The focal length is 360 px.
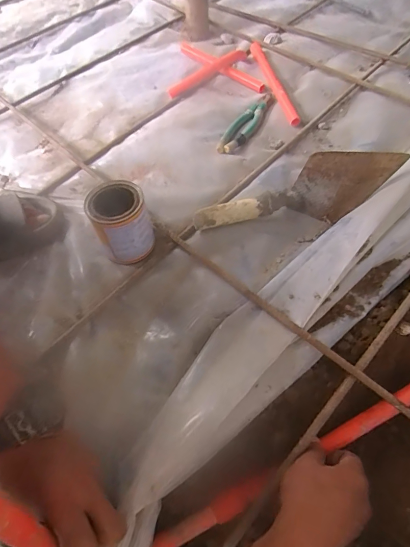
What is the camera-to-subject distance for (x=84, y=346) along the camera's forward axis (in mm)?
509

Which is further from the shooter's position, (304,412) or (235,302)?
(235,302)

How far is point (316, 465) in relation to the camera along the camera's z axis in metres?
0.36

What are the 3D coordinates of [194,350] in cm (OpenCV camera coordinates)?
(-1.4, 10.1, 47.4)

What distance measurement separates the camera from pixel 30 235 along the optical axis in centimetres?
61.5

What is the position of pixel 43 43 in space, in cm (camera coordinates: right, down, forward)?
(-48.3, -68.9, 107.7)

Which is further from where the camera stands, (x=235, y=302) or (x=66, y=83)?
(x=66, y=83)

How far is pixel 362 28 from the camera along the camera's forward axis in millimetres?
993

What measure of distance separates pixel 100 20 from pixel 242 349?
1.20m

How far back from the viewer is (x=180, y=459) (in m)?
0.37

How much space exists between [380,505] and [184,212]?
0.48m

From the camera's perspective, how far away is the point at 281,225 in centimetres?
58.5

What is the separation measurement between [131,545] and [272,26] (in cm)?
116.2

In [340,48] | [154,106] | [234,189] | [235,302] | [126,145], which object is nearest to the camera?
[235,302]

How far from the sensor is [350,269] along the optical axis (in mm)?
499

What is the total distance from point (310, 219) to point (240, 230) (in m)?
0.12

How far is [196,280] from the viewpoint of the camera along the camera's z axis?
539 millimetres

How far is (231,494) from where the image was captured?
408mm

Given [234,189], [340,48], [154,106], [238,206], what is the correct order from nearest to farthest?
[238,206]
[234,189]
[154,106]
[340,48]

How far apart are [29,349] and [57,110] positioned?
0.64 metres

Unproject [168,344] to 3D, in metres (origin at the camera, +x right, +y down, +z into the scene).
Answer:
(-0.050, 0.096, 0.490)

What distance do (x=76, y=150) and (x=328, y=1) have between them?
0.88 meters

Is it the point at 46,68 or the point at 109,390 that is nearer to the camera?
the point at 109,390
